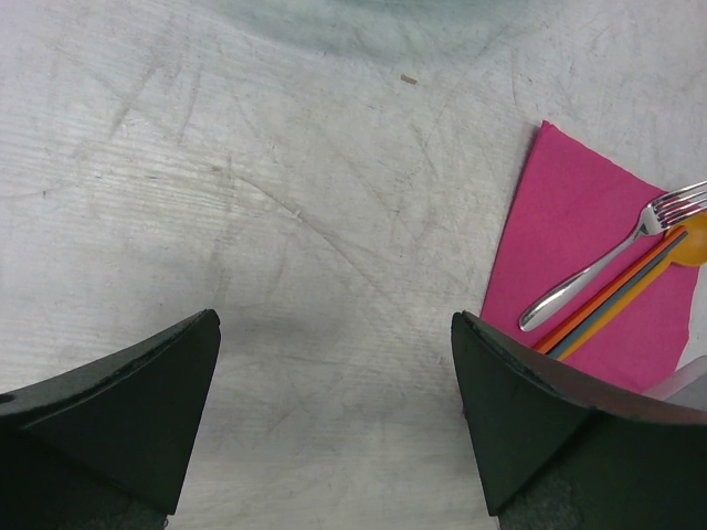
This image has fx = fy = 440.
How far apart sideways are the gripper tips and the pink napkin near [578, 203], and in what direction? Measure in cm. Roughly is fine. 16 to the right
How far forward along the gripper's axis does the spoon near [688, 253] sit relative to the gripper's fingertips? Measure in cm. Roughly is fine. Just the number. 15
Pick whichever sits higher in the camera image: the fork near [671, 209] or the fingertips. the fork near [671, 209]
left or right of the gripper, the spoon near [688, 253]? right
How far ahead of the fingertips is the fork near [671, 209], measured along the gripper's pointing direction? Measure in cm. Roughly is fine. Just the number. 17
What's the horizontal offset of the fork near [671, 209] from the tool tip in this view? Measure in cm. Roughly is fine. 25 to the right
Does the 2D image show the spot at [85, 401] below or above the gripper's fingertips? below
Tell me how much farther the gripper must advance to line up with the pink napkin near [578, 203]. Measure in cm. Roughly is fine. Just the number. 15
